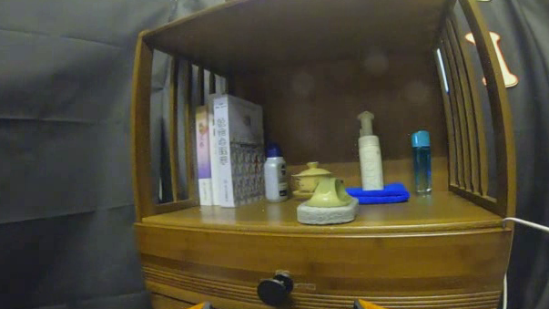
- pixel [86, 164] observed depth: 37 in
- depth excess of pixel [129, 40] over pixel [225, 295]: 32 in
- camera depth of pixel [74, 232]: 33 in
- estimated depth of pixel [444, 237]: 11 in
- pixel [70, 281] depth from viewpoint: 30 in
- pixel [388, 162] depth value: 26 in
